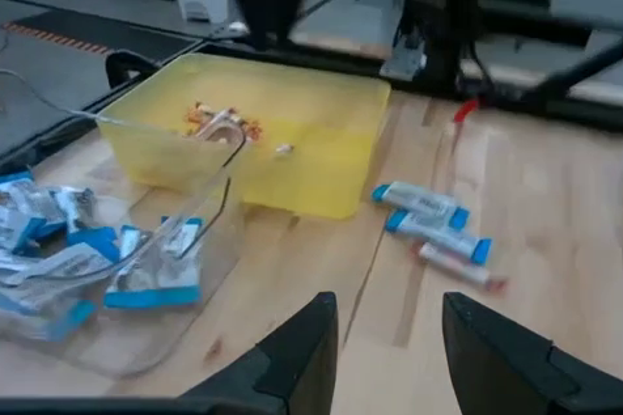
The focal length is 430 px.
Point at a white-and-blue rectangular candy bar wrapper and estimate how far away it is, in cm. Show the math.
Pixel: (406, 223)
Opposite edges: (389, 216), (488, 253)
Size in the image = √((488 - 389)² + (253 - 216)²) = 106 px
Actual size ≈ 9.6 cm
Depth = focal length × actual size / size in the image = 430 × 9.6 / 106 = 38.9 cm
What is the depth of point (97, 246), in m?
0.33
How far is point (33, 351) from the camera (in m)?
0.28
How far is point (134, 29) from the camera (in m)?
3.10
